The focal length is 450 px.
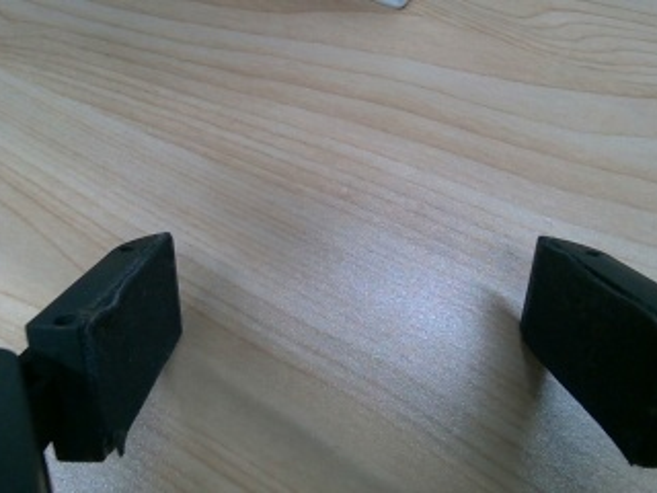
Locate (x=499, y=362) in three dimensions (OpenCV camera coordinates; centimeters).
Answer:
(3.8, 2.6, 10.0)

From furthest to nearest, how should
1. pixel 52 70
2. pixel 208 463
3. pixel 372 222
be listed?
pixel 52 70
pixel 372 222
pixel 208 463

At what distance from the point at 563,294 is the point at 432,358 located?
3.2cm

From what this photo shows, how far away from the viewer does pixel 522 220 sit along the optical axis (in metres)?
0.117

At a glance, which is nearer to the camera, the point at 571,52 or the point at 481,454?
the point at 481,454

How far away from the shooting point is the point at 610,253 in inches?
4.45

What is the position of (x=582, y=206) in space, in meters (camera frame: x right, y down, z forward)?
(0.067, -0.011, 0.119)

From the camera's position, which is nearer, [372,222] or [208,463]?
[208,463]

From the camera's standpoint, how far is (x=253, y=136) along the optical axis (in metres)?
0.127

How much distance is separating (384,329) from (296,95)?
0.075 m

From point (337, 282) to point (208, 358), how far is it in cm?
3.4

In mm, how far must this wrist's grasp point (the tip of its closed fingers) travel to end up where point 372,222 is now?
14

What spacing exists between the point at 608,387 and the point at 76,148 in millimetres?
136

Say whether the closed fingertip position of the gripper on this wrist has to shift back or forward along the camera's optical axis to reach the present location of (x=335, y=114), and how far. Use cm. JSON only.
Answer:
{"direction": "forward", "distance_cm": 1.9}

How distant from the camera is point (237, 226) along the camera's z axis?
11.4 centimetres

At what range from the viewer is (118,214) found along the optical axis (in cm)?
11.4

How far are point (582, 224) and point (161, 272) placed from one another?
0.103m

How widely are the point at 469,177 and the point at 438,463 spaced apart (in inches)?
2.83

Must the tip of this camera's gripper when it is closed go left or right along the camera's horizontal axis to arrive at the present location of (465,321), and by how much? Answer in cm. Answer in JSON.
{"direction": "right", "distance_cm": 2.7}

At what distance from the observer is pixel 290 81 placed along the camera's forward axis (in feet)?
0.449

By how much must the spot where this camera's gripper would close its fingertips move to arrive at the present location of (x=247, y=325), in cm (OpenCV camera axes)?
(-2.4, 1.2, -1.0)

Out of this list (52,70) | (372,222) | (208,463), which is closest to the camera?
(208,463)

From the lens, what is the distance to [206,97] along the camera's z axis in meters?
0.133

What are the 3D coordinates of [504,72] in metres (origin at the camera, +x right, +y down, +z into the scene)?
(0.055, -0.054, 0.141)

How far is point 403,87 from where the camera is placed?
0.137 meters

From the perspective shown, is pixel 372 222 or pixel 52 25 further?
pixel 52 25

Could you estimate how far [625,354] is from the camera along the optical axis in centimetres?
6.7
